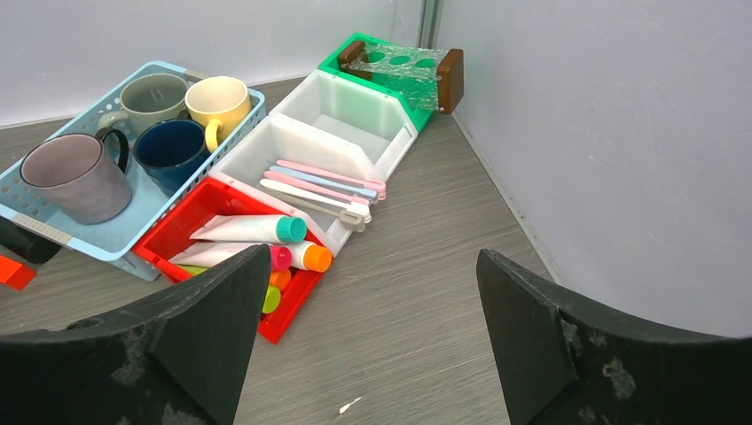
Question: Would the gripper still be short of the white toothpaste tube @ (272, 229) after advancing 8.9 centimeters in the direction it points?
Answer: Yes.

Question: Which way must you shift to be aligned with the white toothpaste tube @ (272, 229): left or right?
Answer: Left.

